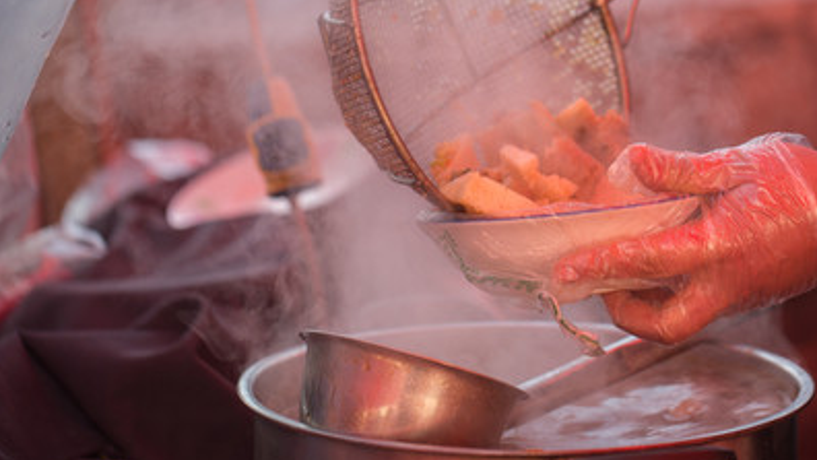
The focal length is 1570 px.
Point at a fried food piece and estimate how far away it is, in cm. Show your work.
Pixel: (485, 196)
Opposite edges: (442, 186), (535, 209)
Apparent size = √((535 - 442)² + (209 - 186)²) = 96 px
True size ≈ 5.5 cm
Distance = focal length · true size / apparent size = 1570 · 5.5 / 96 = 89.9 cm
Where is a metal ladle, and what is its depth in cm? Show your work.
Pixel: (444, 388)
Opposite edges: (304, 397), (688, 347)
Apparent size = √((688 - 304)² + (397 - 347)²) = 387 px
True size ≈ 21.4 cm
Distance = focal length · true size / apparent size = 1570 · 21.4 / 387 = 86.8 cm
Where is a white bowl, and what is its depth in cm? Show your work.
Pixel: (545, 242)
Opposite edges: (448, 254), (696, 209)
Apparent size = √((696 - 448)² + (254 - 209)²) = 252 px
True size ≈ 14.1 cm
Distance = focal length · true size / apparent size = 1570 · 14.1 / 252 = 87.8 cm
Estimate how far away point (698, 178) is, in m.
0.877
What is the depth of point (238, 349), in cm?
108.3
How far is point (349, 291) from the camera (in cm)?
121.7
